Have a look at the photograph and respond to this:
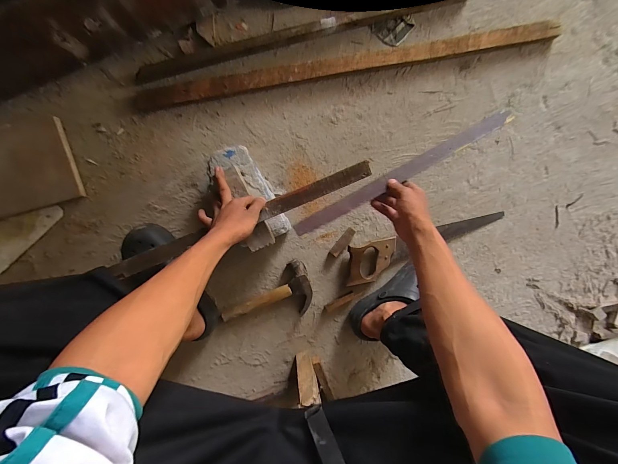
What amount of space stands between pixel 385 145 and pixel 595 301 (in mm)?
668

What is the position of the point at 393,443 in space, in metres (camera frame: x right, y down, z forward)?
(0.100, 0.251, 0.331)

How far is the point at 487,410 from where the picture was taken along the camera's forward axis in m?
0.25

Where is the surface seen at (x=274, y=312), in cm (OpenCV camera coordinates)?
(-8.2, 19.2, 66.5)

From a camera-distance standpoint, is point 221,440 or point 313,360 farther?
point 313,360

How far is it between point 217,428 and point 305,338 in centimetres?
34.4

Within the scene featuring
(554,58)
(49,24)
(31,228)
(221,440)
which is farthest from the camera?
(554,58)

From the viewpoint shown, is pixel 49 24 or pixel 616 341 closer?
pixel 49 24

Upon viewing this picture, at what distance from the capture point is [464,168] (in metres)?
0.68

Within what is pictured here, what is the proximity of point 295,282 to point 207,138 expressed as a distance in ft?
1.27

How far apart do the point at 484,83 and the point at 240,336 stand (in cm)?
84.6

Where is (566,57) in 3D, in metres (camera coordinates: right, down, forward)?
(0.630, -0.428, 0.682)

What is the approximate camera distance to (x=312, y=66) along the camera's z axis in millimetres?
623

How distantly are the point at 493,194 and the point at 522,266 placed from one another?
202 mm

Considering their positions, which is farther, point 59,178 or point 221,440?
point 59,178

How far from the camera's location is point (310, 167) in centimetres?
66.0

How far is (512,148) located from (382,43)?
0.41 meters

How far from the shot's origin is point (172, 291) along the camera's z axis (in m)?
0.31

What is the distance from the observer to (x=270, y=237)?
55.9 cm

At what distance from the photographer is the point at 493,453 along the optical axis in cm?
22.7

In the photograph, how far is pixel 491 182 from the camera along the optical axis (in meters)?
0.69

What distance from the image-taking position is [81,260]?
62.1 cm

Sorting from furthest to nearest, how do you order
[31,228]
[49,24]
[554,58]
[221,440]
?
[554,58] → [31,228] → [49,24] → [221,440]
